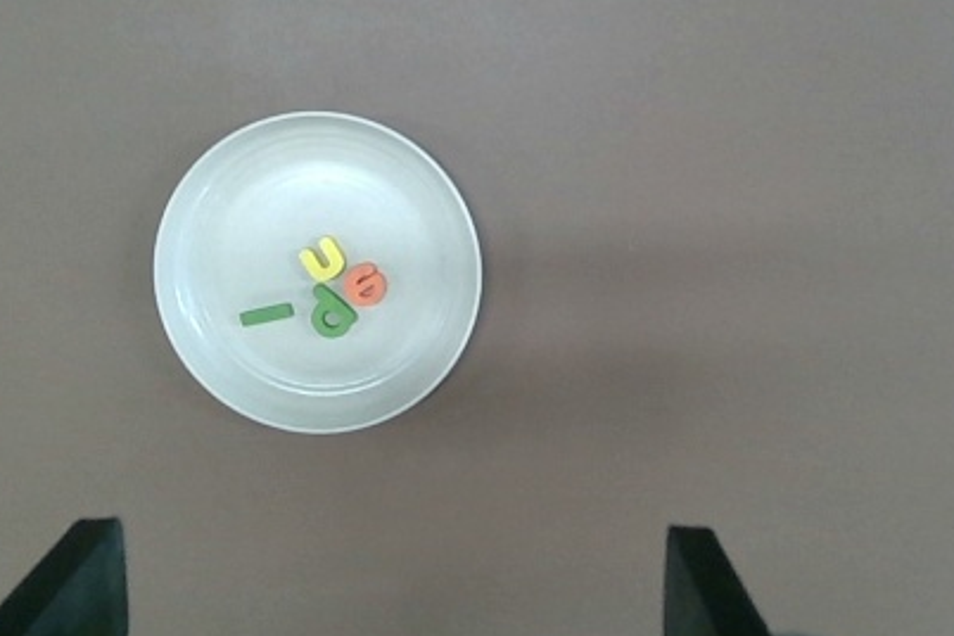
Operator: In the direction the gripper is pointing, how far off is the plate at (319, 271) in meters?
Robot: About 0.408 meters
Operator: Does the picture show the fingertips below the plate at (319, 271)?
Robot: Yes
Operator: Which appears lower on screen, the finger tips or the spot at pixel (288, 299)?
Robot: The finger tips
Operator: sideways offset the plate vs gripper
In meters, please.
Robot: 0.075 meters left
